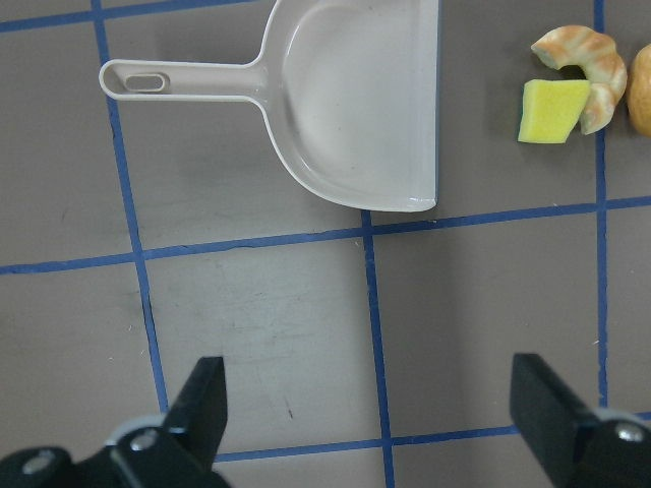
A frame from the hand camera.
> I need the width of the yellow sponge.
To grasp the yellow sponge, the gripper must open about 53 millimetres.
> Range to the yellow sponge?
The yellow sponge appears at a camera distance of 441 millimetres.
